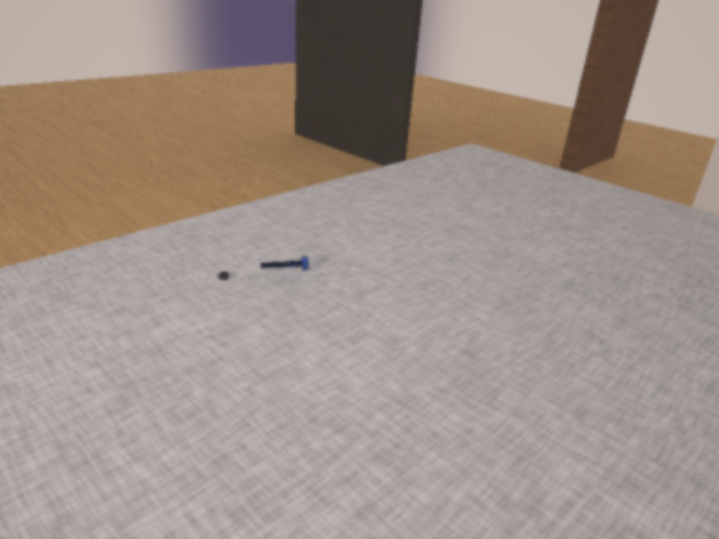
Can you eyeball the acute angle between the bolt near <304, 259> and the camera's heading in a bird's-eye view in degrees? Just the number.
75
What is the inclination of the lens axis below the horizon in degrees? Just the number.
28
